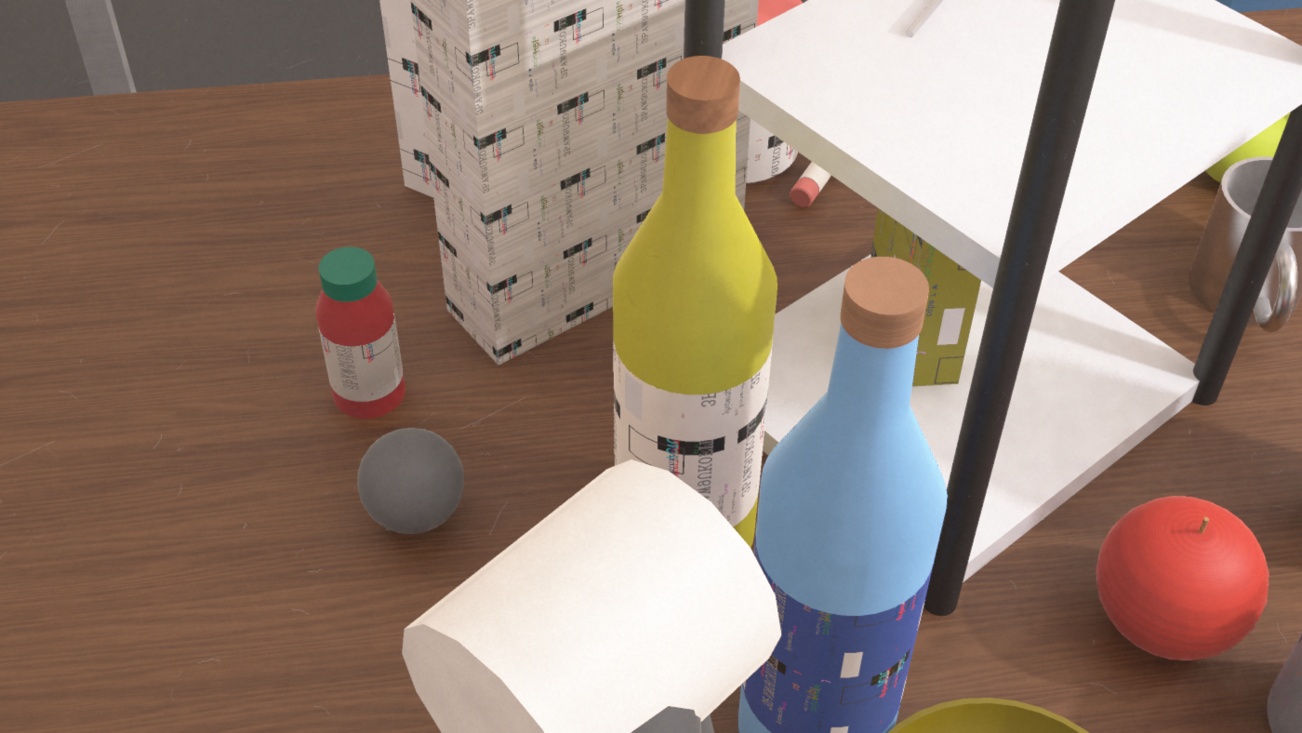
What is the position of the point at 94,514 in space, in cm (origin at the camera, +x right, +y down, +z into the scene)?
(-30.5, 8.1, 86.9)

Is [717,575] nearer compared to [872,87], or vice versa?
[717,575]

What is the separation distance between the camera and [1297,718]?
2.465 feet

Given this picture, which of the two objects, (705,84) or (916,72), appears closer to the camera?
(705,84)

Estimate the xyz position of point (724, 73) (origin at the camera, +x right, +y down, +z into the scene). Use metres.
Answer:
(0.030, -0.120, 0.650)

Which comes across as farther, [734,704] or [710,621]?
[734,704]

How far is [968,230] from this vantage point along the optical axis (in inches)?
26.74

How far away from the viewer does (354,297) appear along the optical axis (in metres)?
0.857

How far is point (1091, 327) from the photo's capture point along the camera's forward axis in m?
0.950

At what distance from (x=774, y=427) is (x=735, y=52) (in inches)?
8.97

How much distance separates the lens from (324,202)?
41.26 inches

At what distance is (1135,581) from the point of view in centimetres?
77.5

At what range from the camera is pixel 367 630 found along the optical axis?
2.689 feet

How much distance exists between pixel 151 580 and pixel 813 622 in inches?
14.89

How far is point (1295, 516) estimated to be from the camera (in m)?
0.876

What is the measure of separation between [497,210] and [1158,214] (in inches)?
18.01
